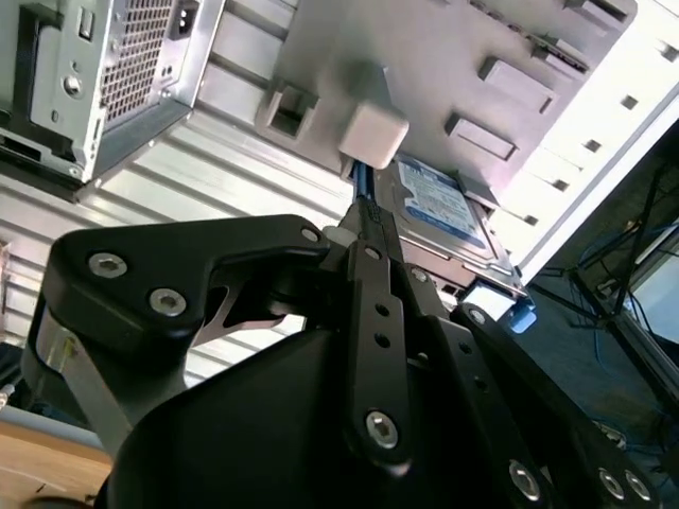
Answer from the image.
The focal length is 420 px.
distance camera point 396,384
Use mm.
77 mm
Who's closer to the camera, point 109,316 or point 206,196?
point 109,316
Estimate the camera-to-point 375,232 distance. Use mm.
145 mm
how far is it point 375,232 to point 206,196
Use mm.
281 mm
